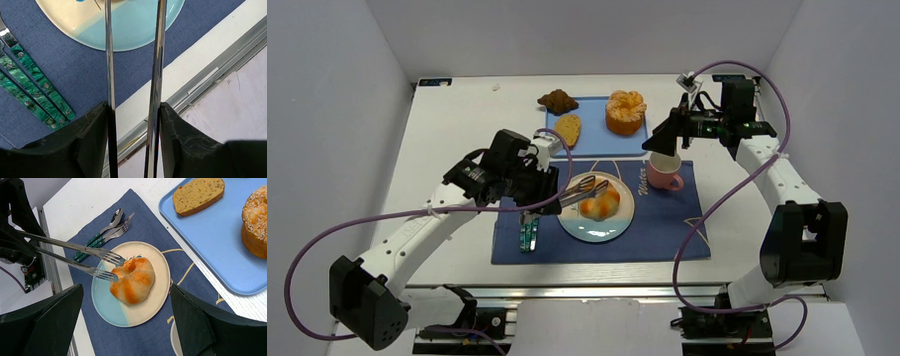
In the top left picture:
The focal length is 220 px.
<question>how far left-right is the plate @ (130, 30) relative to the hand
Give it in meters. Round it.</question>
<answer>left 0.01 m</answer>
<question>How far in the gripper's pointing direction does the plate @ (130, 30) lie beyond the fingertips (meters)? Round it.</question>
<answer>0.16 m</answer>
